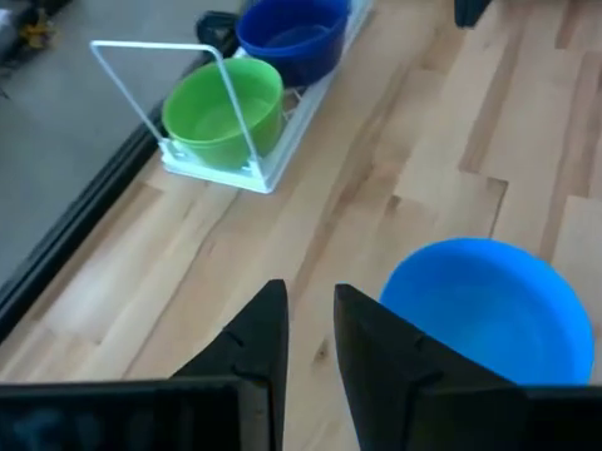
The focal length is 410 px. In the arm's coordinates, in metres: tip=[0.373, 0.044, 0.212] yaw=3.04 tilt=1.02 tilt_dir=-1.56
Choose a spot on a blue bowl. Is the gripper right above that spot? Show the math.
Blue bowl: at (475, 292)
Spot straight below the gripper: (348, 442)
Offset right in the picture: about 0.100 m
Offset up in the picture: about 0.090 m
Picture right, in the arm's axes = (cos(yaw), sin(yaw)) = (cos(3.04), sin(3.04)) = (-0.995, 0.101)
Picture up, in the arm's axes = (-sin(yaw), cos(yaw)) = (-0.101, -0.995)
Move = offset right * picture right + offset up * picture up = 0.100 * (-0.995, 0.101) + 0.090 * (-0.101, -0.995) = (-0.109, -0.079) m
Target = tip + move = (0.373, 0.044) + (-0.109, -0.079) = (0.264, -0.035) m
Length of the move = sqrt((-0.109)^2 + (-0.079)^2) = 0.135 m
Lined up (within 0.02 m)? 0.135 >= 0.02, so no
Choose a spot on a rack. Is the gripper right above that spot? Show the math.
Rack: at (257, 177)
Spot straight below the gripper: (348, 442)
Offset right in the picture: about -0.063 m
Offset up in the picture: about 0.229 m
Picture right, in the arm's axes = (cos(yaw), sin(yaw)) = (cos(3.04), sin(3.04)) = (-0.995, 0.101)
Picture up, in the arm's axes = (-sin(yaw), cos(yaw)) = (-0.101, -0.995)
Move = offset right * picture right + offset up * picture up = -0.063 * (-0.995, 0.101) + 0.229 * (-0.101, -0.995) = (0.040, -0.234) m
Target = tip + move = (0.373, 0.044) + (0.040, -0.234) = (0.413, -0.190) m
Length of the move = sqrt(0.040^2 + (-0.234)^2) = 0.237 m
Lined up (within 0.02 m)? 0.237 >= 0.02, so no
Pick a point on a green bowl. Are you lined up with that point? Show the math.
Green bowl: at (200, 118)
Spot straight below the gripper: (348, 442)
Offset right in the picture: about -0.127 m
Offset up in the picture: about 0.318 m
Picture right, in the arm's axes = (cos(yaw), sin(yaw)) = (cos(3.04), sin(3.04)) = (-0.995, 0.101)
Picture up, in the arm's axes = (-sin(yaw), cos(yaw)) = (-0.101, -0.995)
Move = offset right * picture right + offset up * picture up = -0.127 * (-0.995, 0.101) + 0.318 * (-0.101, -0.995) = (0.094, -0.329) m
Target = tip + move = (0.373, 0.044) + (0.094, -0.329) = (0.467, -0.285) m
Length of the move = sqrt(0.094^2 + (-0.329)^2) = 0.342 m
Lined up (within 0.02 m)? 0.342 >= 0.02, so no
